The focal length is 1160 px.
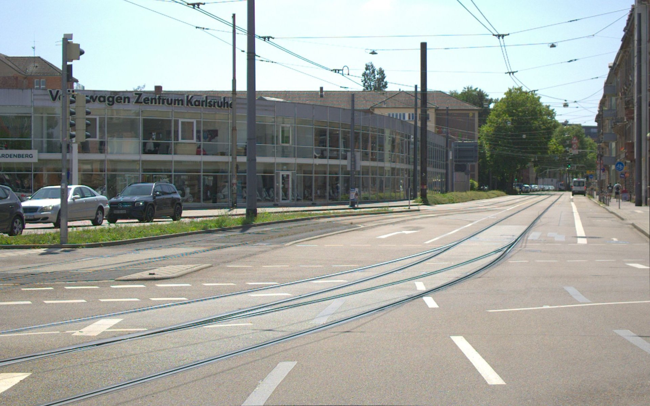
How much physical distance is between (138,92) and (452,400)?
65.5 m

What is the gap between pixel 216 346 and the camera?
1088cm

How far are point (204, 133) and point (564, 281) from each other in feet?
188

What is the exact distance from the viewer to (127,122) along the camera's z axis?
2943 inches

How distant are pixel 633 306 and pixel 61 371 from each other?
7.76m

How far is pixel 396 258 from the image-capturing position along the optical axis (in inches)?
951

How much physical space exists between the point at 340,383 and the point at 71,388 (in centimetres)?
200

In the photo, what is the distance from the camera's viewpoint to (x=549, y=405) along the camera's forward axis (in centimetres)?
759

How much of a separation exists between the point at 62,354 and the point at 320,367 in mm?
2559

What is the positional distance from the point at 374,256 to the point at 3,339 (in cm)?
1402

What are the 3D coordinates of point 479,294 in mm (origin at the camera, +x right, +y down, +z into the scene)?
(2169, 1321, 16075)

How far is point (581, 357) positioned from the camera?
9.83 meters

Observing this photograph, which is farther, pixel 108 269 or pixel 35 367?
pixel 108 269

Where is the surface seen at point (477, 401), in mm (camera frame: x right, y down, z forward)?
(1053, 1364, 7875)

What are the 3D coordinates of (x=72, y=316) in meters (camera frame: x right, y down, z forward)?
(-2.87, 1.34, 13.30)

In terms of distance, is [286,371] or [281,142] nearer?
[286,371]

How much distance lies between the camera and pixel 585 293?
53.1ft

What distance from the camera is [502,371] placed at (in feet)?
29.9

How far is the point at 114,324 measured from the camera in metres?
12.6

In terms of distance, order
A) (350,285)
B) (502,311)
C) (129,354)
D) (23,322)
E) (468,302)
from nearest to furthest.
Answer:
1. (129,354)
2. (23,322)
3. (502,311)
4. (468,302)
5. (350,285)

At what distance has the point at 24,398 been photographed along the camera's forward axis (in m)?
8.17

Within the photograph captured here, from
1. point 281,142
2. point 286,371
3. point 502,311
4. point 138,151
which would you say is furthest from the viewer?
point 281,142

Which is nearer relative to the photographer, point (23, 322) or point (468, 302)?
point (23, 322)
